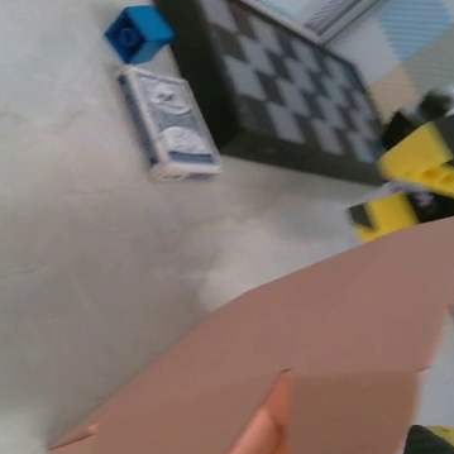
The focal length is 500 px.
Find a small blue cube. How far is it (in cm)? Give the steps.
Pixel: (137, 32)
Edges: (115, 49), (163, 16)
Apparent span = sqrt((163 - 115)**2 + (49 - 16)**2) = 58 px
Real span ~ 4.8 cm
Distance = focal length * real span / apparent span = 500 * 4.8 / 58 = 41.4 cm
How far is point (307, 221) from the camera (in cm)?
50.4
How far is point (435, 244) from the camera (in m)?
0.19
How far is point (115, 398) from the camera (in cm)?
24.0
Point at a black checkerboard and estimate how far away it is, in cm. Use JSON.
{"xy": [288, 85], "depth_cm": 51.2}
